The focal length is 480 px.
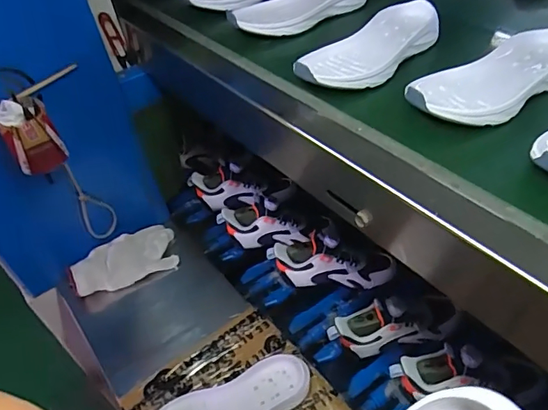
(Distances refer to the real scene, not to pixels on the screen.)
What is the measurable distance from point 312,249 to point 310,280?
0.206 feet

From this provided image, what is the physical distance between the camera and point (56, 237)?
0.82 m

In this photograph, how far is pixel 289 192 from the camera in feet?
3.14

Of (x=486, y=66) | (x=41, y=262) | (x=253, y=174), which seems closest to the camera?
(x=486, y=66)

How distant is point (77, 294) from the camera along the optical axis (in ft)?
2.72

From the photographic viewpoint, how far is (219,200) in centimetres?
96.5

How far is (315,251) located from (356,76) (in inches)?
13.78

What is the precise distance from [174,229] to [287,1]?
1.588 feet

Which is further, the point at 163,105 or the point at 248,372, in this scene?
the point at 163,105

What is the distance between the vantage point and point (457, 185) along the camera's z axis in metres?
0.40

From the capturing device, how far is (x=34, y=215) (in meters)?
0.79

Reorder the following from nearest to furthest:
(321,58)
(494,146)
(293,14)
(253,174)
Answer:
(494,146), (321,58), (293,14), (253,174)

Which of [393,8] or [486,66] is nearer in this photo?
[486,66]

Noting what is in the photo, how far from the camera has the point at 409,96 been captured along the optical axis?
0.45 metres

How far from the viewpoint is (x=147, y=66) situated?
776 millimetres

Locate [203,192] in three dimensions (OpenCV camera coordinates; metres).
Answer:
(-0.141, -0.026, 0.969)

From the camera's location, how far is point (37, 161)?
674mm

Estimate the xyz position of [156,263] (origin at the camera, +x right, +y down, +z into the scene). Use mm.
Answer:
(-209, 104, 859)

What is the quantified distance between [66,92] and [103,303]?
1.206 ft

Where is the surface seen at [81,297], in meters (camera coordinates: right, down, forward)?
(-0.331, 0.161, 0.840)

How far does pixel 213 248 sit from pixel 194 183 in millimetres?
140

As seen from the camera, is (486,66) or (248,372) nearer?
(486,66)

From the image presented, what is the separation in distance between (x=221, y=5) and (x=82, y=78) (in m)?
0.29
